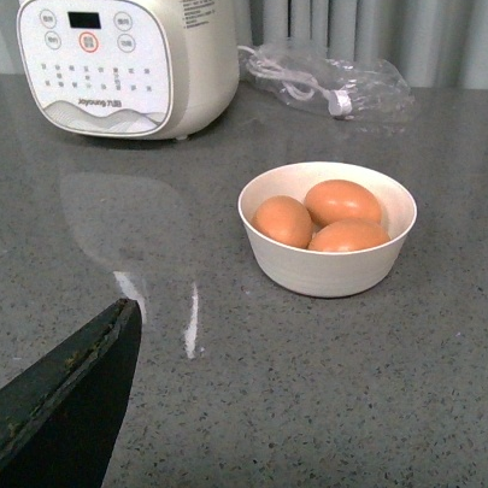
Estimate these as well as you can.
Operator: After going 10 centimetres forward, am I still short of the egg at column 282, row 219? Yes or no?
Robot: Yes
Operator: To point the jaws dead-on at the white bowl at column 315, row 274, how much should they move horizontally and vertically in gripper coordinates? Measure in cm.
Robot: right: 0.8, then down: 11.2
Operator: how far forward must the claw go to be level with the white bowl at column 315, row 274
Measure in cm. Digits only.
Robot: 15.5
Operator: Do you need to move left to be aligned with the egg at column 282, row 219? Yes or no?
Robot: Yes
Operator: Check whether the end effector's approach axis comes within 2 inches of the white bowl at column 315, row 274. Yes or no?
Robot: No
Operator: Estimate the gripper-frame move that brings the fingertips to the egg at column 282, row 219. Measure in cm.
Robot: left: 1.2, then down: 9.6, then forward: 19.1
